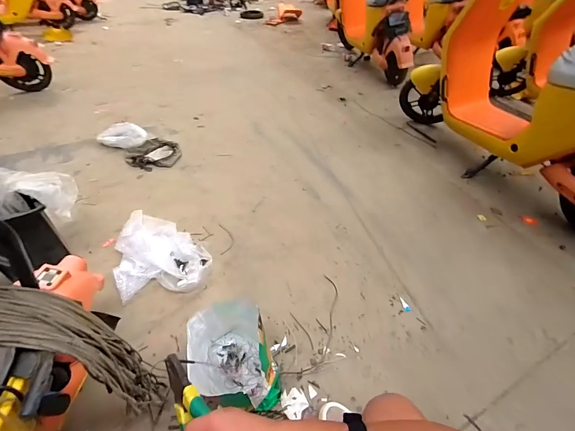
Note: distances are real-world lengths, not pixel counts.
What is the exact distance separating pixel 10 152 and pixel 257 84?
66.66 inches

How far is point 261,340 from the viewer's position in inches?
28.53

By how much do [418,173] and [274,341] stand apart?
1197 mm

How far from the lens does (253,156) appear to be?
1748 millimetres

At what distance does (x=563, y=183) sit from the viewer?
1.273 metres

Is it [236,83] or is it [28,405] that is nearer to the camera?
[28,405]

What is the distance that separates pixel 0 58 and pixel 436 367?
303.6 centimetres

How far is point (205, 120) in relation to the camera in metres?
2.054

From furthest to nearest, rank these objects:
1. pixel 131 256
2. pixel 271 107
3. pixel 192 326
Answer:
pixel 271 107, pixel 131 256, pixel 192 326

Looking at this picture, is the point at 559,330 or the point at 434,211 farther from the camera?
the point at 434,211

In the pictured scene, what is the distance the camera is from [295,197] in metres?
1.469

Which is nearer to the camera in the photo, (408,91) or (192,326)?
(192,326)

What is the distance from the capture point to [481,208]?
1475mm

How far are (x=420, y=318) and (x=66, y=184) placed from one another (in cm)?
134.8

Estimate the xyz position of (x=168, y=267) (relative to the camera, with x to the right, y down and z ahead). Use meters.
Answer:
(-0.449, 0.195, 1.129)

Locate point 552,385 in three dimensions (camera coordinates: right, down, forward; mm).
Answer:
(827, 531, 937)

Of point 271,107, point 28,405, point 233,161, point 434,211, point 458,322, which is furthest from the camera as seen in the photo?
point 271,107

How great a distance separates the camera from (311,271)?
1.165 metres

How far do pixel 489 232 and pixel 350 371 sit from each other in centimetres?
94.7

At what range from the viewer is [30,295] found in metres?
0.438

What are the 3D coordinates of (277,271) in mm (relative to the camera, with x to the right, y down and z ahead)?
(-39, 213, 1145)

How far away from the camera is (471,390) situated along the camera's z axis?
890 millimetres

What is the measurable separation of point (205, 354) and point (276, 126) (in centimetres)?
157.2
